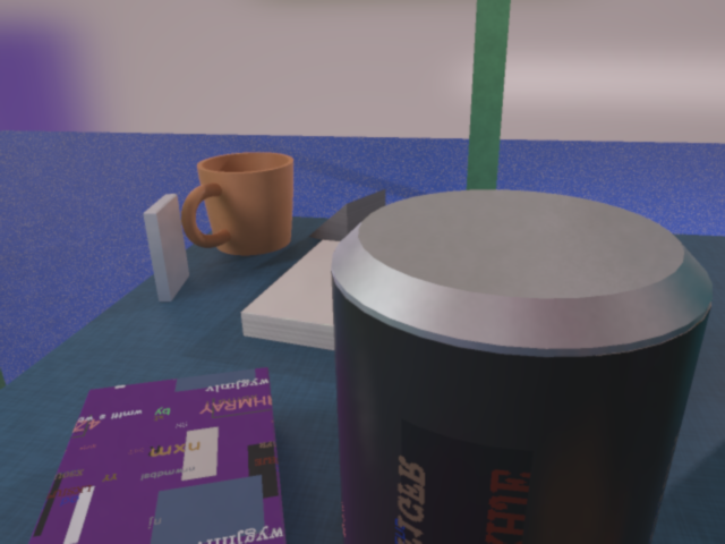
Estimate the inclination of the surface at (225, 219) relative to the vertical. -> 7 deg.
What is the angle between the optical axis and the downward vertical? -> 66 deg.
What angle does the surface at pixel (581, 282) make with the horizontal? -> 0 deg.
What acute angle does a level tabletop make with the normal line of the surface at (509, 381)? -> 0 deg.
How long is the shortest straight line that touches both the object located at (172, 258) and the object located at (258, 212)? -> 0.4 centimeters.
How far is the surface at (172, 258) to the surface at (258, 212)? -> 7.9 centimeters.
